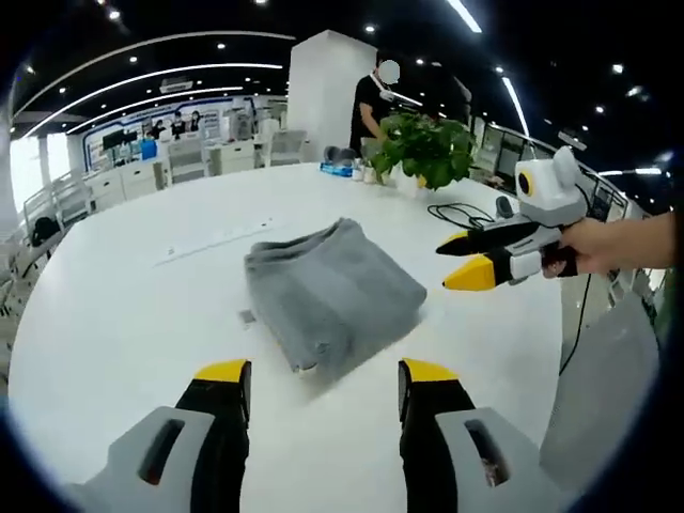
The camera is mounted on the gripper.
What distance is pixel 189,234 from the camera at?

Estimated at 41.0 centimeters.

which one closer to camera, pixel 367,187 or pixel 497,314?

Pixel 497,314 is the nearer one.

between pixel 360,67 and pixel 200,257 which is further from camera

I'd go with pixel 360,67.

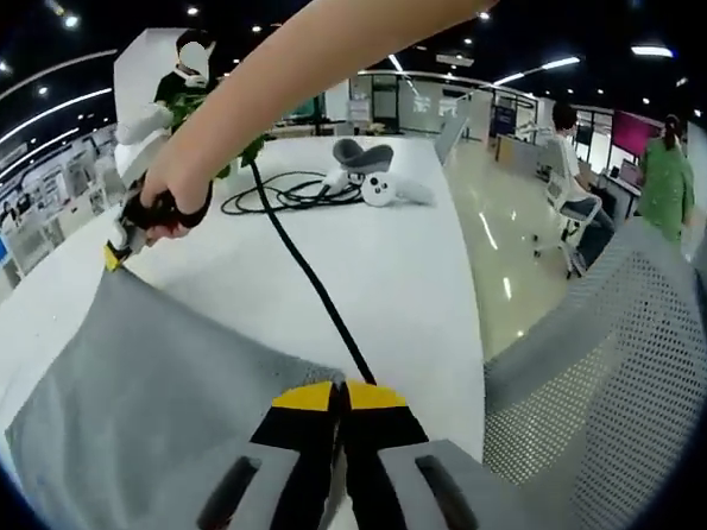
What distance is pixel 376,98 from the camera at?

Estimated at 526.4 centimeters.

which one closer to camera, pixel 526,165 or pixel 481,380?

Pixel 481,380 is the nearer one.

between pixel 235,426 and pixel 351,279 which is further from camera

I'd go with pixel 351,279.

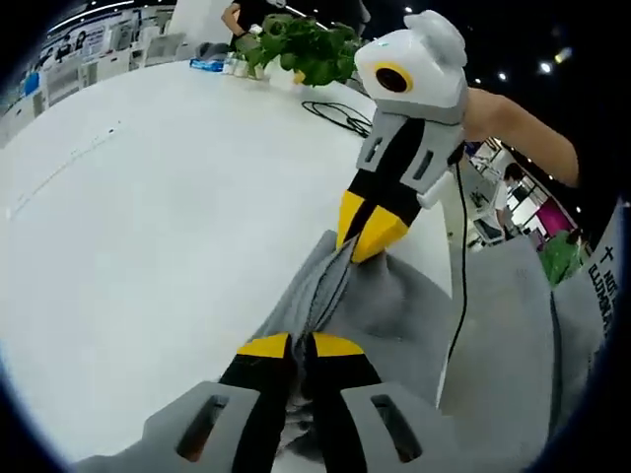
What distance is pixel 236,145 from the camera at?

Estimated at 26.5 centimeters.

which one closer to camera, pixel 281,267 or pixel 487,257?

Pixel 281,267 is the nearer one.

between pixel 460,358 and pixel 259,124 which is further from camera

I'd go with pixel 259,124.

